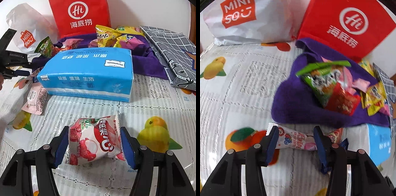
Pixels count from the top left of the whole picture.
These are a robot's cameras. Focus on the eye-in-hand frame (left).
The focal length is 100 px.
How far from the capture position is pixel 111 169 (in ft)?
0.293

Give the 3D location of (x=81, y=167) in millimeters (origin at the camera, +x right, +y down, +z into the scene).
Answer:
(-19, 83, 94)

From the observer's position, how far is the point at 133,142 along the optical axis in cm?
7.9

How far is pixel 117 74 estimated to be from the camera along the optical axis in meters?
0.112

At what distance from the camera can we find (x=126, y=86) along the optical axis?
0.119 metres

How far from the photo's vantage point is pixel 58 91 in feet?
0.538

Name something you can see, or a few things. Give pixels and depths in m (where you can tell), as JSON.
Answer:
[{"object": "red bag", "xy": [79, 15]}, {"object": "blue tissue pack", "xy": [86, 72], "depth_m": 0.121}, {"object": "pink sachet", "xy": [36, 98], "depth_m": 0.163}, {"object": "white bag", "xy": [27, 33]}, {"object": "grey checked pouch", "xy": [179, 56]}]

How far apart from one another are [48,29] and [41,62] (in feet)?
0.840

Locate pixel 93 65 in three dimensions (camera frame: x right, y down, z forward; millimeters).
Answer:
(-7, -44, 126)

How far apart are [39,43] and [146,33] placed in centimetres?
34.0

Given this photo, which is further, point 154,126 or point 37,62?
point 37,62

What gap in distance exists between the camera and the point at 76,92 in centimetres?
15.5

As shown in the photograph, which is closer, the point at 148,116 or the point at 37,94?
the point at 148,116

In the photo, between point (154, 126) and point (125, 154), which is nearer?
point (125, 154)

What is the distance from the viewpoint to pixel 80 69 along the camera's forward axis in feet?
0.410

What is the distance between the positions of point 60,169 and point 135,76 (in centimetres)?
21.0

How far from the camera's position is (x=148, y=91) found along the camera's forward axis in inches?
6.28

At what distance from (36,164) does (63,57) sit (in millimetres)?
163
